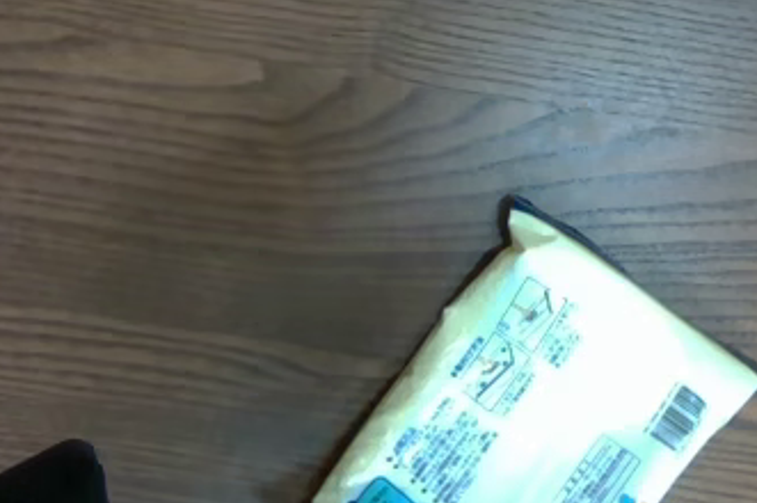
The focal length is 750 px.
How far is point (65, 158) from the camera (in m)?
0.328
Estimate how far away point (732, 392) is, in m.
0.322
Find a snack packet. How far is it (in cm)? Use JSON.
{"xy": [561, 398], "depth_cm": 31.8}
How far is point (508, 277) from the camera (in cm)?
31.6
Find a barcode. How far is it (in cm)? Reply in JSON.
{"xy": [678, 421], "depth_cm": 30.8}
